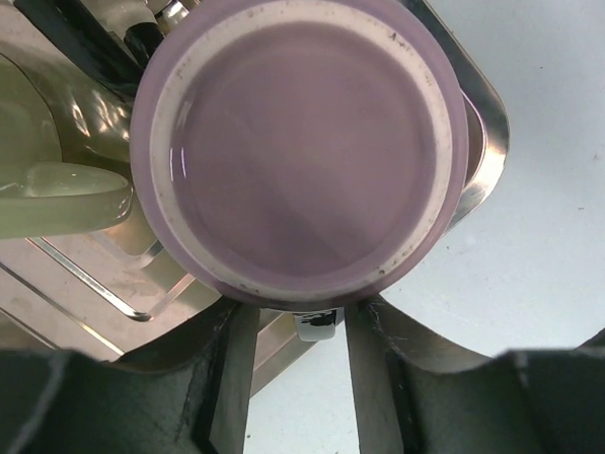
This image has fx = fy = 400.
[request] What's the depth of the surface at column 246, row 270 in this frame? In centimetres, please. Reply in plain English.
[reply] The estimated depth of the surface at column 246, row 270 from the camera is 10cm.
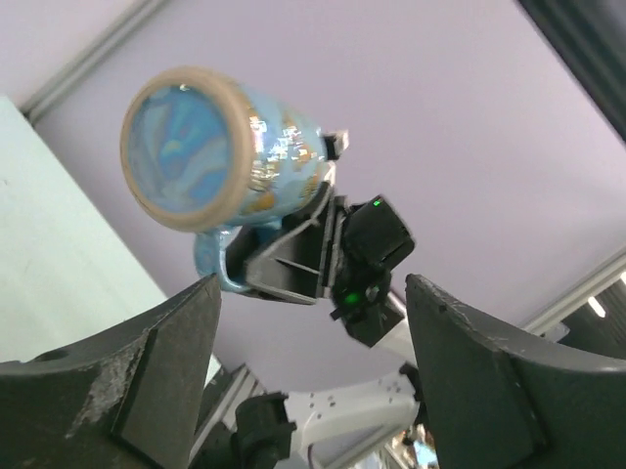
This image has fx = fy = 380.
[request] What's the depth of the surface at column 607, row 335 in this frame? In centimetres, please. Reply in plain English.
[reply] The estimated depth of the surface at column 607, row 335 from the camera is 82cm.
